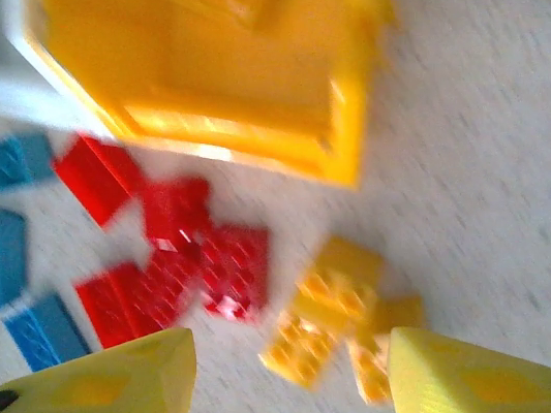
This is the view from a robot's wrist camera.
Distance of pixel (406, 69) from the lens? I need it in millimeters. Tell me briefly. Pixel (406, 69) is at a depth of 176 mm.
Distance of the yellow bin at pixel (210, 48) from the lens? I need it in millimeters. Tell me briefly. The yellow bin at pixel (210, 48) is at a depth of 200 mm.
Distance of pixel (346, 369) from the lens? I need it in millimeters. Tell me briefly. Pixel (346, 369) is at a depth of 224 mm.
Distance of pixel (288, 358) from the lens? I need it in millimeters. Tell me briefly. Pixel (288, 358) is at a depth of 209 mm.
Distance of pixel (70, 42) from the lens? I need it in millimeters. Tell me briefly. Pixel (70, 42) is at a depth of 150 mm.
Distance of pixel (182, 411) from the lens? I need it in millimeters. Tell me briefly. Pixel (182, 411) is at a depth of 84 mm.
